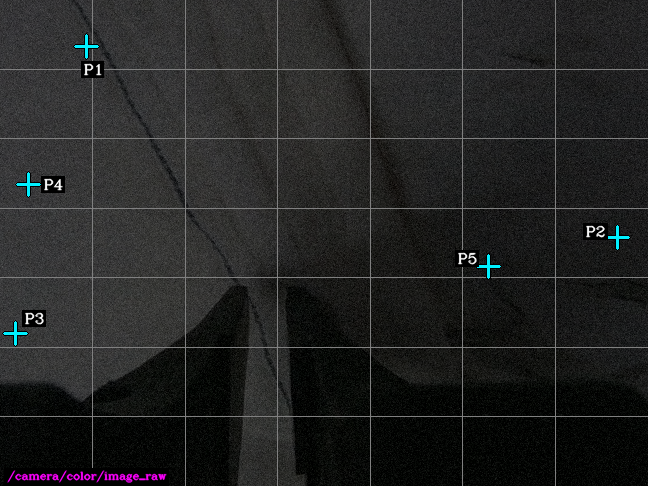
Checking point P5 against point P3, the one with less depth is point P5.
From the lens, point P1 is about 0.146 meters away.
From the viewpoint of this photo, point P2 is 0.100 meters away.
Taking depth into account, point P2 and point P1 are 0.149 meters apart.
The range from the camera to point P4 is 0.202 meters.
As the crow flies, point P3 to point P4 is 0.142 meters.
